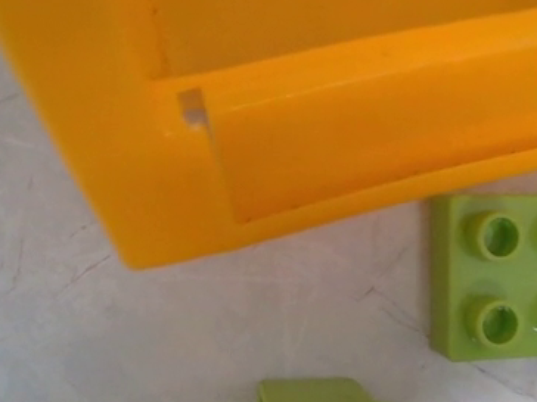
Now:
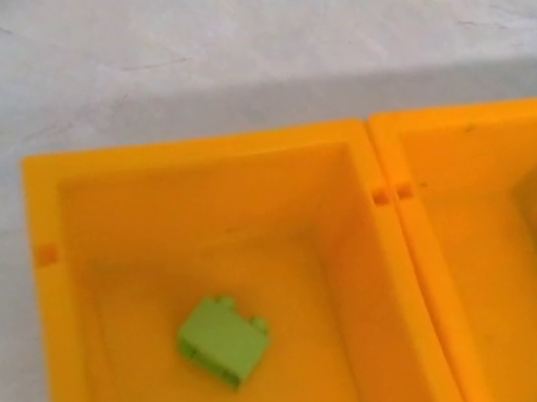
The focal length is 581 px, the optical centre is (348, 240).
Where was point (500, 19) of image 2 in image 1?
out of view
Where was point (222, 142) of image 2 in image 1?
out of view
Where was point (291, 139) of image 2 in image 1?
out of view
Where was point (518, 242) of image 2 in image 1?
out of view
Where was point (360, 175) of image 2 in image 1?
out of view
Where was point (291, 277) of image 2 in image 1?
out of view
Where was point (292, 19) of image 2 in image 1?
out of view
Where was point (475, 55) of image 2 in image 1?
out of view
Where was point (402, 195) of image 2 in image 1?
out of view
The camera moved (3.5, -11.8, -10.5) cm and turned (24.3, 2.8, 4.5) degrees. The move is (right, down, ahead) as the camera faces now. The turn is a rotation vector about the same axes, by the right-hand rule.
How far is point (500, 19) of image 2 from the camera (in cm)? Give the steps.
In image 1: out of view, so can't triangulate
Depth by eye ≈ 38.0 cm
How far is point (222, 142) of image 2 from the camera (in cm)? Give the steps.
In image 1: out of view, so can't triangulate
Depth by eye ≈ 20.5 cm
